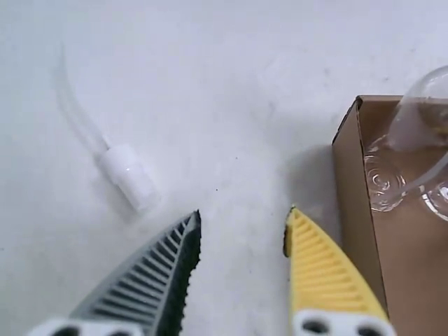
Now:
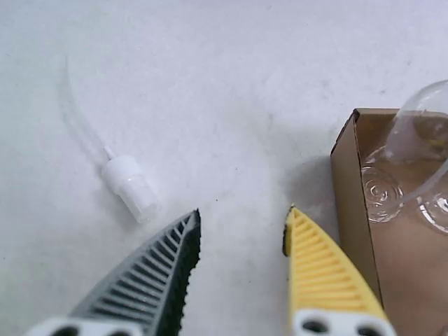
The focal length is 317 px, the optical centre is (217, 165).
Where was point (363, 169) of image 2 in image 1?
[366, 157]
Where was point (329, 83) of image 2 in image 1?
[330, 71]
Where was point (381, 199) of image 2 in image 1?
[384, 188]
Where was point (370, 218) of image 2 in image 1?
[372, 208]
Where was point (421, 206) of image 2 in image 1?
[424, 195]
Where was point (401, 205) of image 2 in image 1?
[403, 194]
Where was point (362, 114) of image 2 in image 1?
[365, 101]
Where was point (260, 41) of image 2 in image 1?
[260, 29]
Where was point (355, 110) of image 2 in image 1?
[358, 97]
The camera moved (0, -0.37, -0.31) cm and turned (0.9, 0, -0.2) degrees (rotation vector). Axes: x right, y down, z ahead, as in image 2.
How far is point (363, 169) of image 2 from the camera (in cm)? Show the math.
Same point in image 1: (366, 157)
Lens distortion: small
Without the rotation = (366, 157) rotated by (-0.9, 0, 0.2) degrees = (366, 163)
Shift in y = 163 - 169 = -6 px, too small to triangulate
Depth ≈ 21.0 cm
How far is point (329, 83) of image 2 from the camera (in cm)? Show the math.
Same point in image 1: (330, 71)
Lens distortion: small
Without the rotation = (330, 71) rotated by (-0.9, 0, 0.2) degrees = (330, 77)
Shift in y = 77 - 83 = -6 px, too small to triangulate
Depth ≈ 24.1 cm
